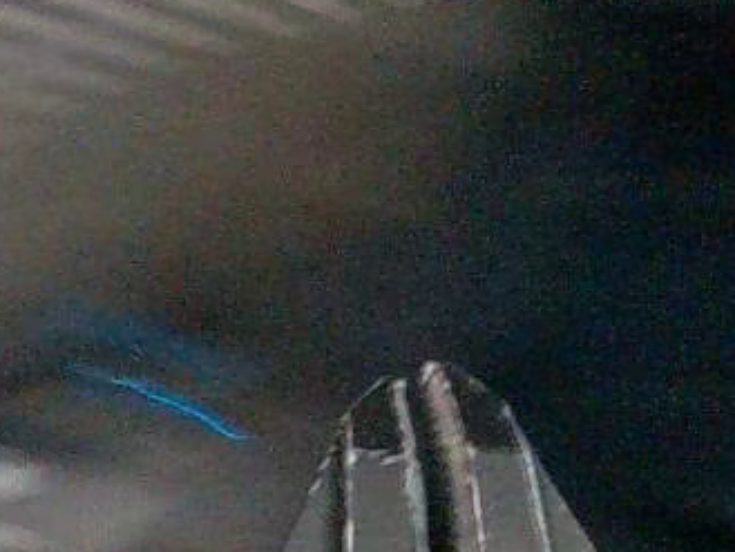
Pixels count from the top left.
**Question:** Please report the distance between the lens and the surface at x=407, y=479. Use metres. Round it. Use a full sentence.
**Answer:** Relative to the camera, the surface at x=407, y=479 sits at a depth of 0.08 meters.

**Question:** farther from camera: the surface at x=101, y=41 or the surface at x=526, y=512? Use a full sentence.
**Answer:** Between the surface at x=101, y=41 and the surface at x=526, y=512, the one lying at greater depth is the surface at x=101, y=41.

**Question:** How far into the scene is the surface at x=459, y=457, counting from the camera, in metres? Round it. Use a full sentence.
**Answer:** Along the camera's viewing axis, the surface at x=459, y=457 is 0.08 meters out.

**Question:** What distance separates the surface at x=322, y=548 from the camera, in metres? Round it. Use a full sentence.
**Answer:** The distance from the camera to the surface at x=322, y=548 is 0.08 meters.

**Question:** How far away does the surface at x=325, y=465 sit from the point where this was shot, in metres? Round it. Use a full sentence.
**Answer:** The range from the camera to the surface at x=325, y=465 is 0.09 meters.

